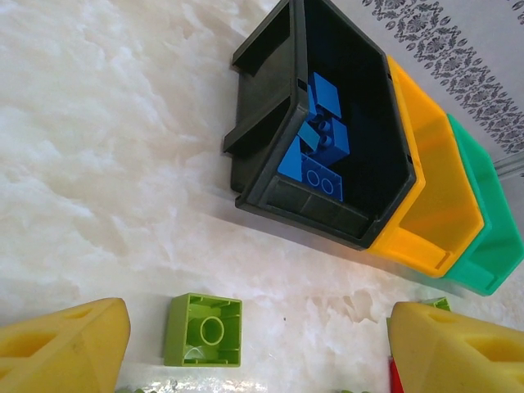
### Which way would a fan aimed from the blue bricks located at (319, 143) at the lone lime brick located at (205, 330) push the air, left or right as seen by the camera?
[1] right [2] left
[2]

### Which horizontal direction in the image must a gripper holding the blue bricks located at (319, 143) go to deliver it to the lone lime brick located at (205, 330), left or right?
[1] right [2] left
[2]

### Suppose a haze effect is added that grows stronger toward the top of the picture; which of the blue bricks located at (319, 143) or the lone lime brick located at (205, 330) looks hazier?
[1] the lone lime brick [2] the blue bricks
[2]

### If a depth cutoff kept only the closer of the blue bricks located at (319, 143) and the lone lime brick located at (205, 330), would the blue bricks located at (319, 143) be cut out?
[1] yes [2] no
[1]

